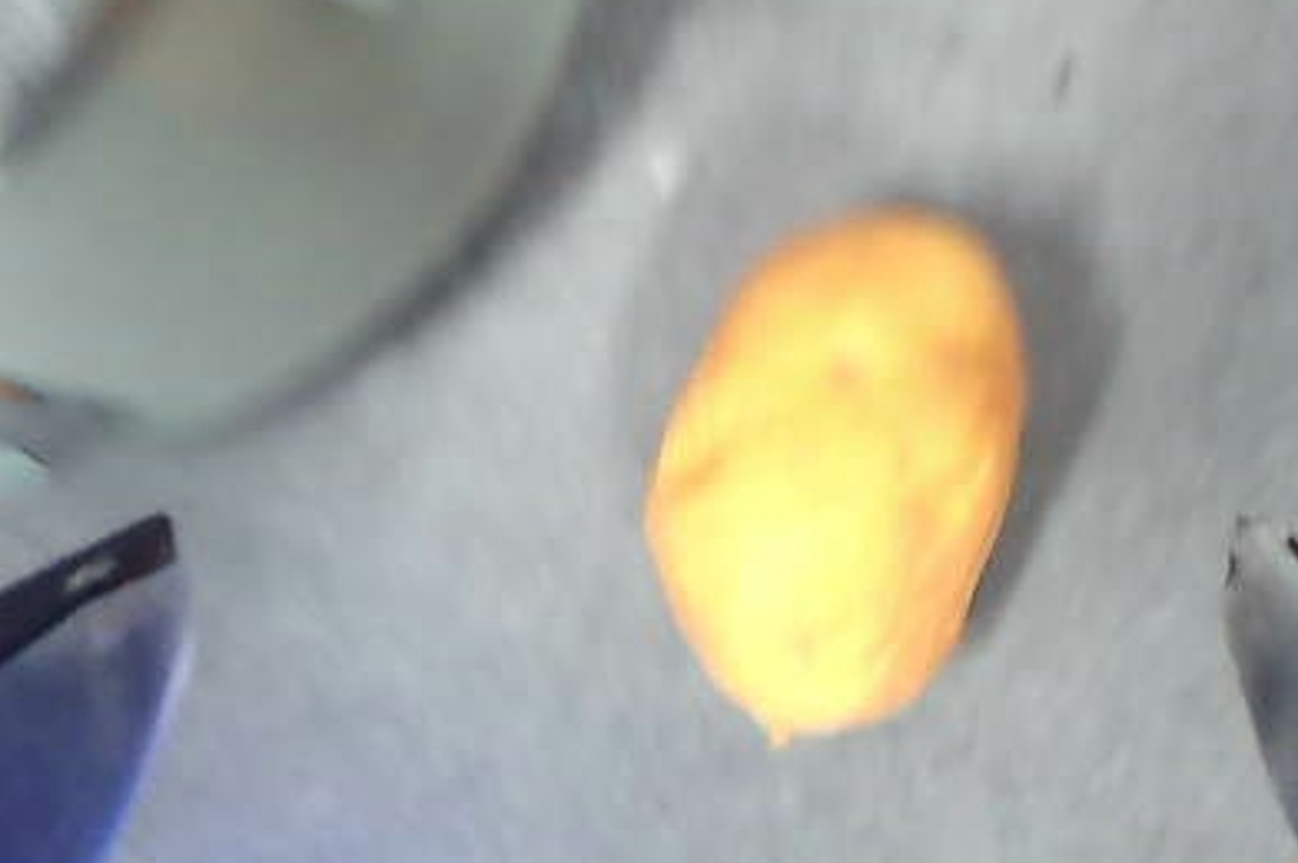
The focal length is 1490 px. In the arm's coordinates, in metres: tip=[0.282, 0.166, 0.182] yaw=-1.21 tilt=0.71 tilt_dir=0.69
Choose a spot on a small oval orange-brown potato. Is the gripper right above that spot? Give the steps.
Small oval orange-brown potato: at (838, 456)
Spot straight below the gripper: (904, 632)
Error right in the picture: about -0.009 m
Error up in the picture: about 0.027 m
Picture right, in the arm's axes = (cos(yaw), sin(yaw)) = (cos(-1.21), sin(-1.21)) = (0.353, -0.936)
Picture up, in the arm's axes = (-sin(yaw), cos(yaw)) = (0.936, 0.353)
Move = error right * picture right + error up * picture up = -0.009 * (0.353, -0.936) + 0.027 * (0.936, 0.353) = (0.022, 0.018) m
Target = tip + move = (0.282, 0.166) + (0.022, 0.018) = (0.304, 0.184) m
Distance to move = sqrt(0.022^2 + 0.018^2) = 0.028 m
Lined up (within 0.02 m)? 0.028 >= 0.02, so no
